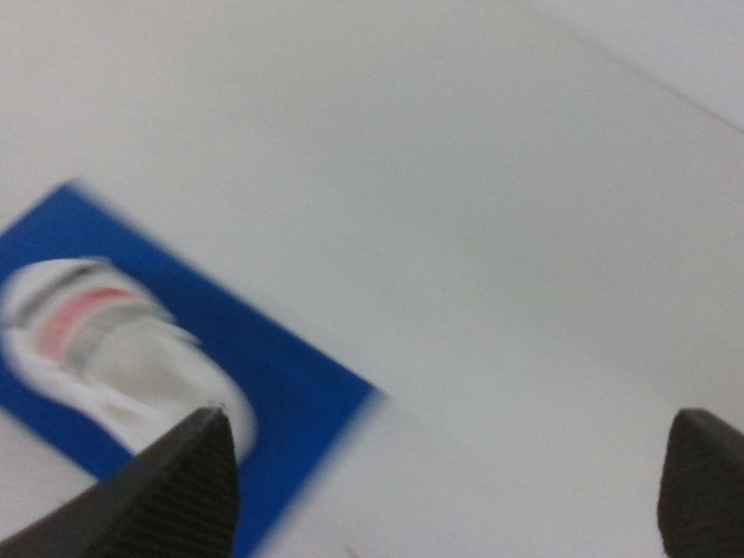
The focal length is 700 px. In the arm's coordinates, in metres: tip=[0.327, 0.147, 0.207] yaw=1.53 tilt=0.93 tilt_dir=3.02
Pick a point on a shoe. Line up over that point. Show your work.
Shoe: at (99, 335)
Spot straight below the gripper: below the image
Offset right in the image ≈ -0.125 m
Offset up in the image ≈ 0.107 m
Image right, in the arm's axes = (cos(yaw), sin(yaw)) = (cos(1.53), sin(1.53)) = (0.041, 0.999)
Image up, in the arm's axes = (-sin(yaw), cos(yaw)) = (-0.999, 0.041)
Move = offset right · image right + offset up · image up = -0.125 · (0.041, 0.999) + 0.107 · (-0.999, 0.041) = (-0.112, -0.120) m
Target = tip + move = (0.327, 0.147) + (-0.112, -0.120) = (0.215, 0.027) m
Length of the move = √((-0.112)² + (-0.120)²) = 0.164 m
Lined up to begin with (within 0.02 m)? 0.164 ≥ 0.02, so no
